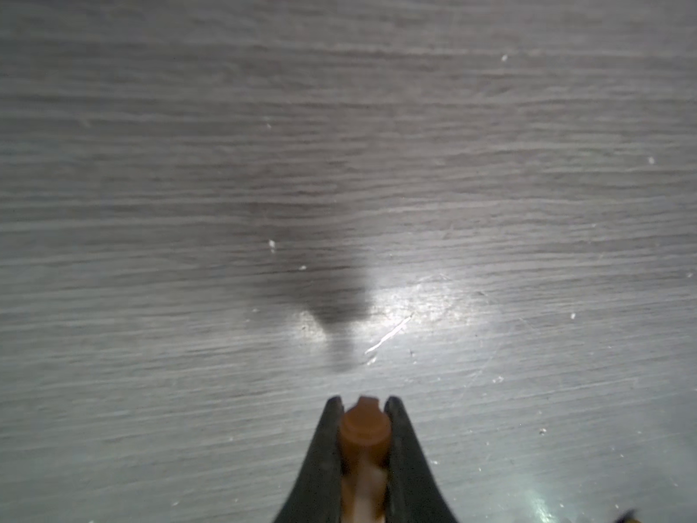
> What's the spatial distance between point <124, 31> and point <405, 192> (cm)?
approximately 8.3 cm
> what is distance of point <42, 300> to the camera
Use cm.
approximately 9.5 cm
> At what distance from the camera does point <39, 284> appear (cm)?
approximately 9.3 cm
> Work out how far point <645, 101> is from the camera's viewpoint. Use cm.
approximately 9.1 cm
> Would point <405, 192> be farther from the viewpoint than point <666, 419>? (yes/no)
no
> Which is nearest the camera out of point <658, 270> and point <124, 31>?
point <124, 31>
